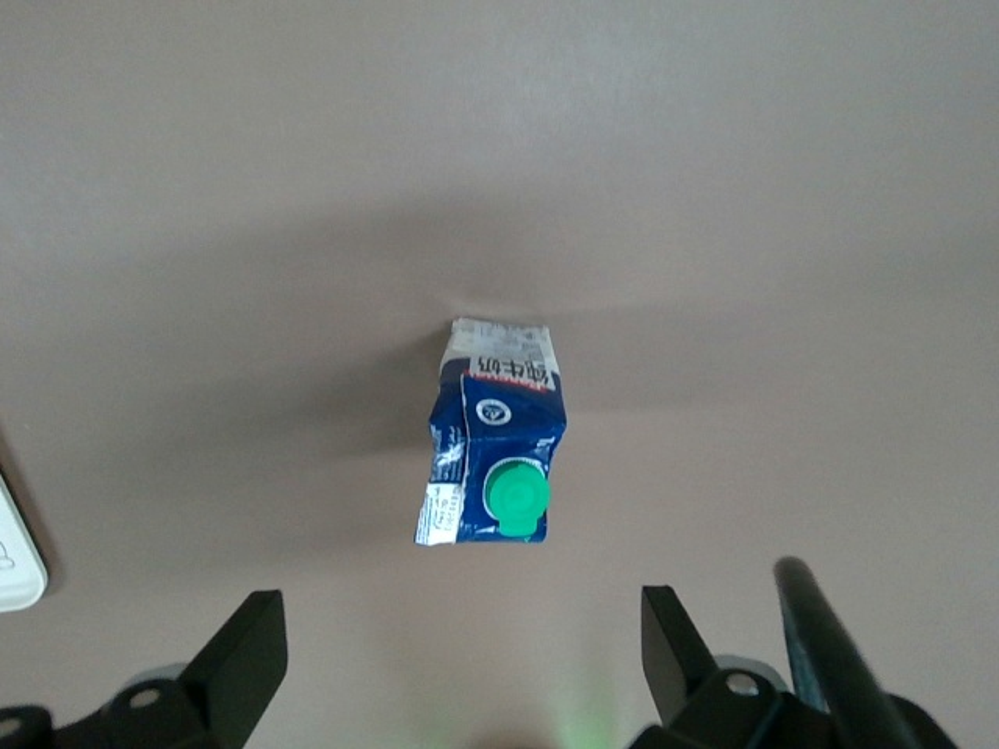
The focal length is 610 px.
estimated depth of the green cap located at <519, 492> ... 29cm
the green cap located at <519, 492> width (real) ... 3cm
